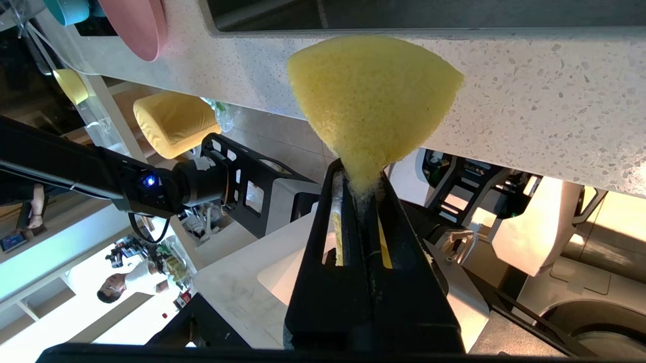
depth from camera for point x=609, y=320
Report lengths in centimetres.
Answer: Roughly 86 cm.
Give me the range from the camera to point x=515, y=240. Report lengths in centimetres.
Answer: Roughly 96 cm.
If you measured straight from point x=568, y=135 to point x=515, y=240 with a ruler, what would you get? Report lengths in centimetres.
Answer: Roughly 87 cm.
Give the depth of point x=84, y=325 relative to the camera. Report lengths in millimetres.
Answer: Roughly 3243 mm.
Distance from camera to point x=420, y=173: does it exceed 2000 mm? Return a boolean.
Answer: False
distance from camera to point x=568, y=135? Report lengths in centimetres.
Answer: Roughly 22 cm.
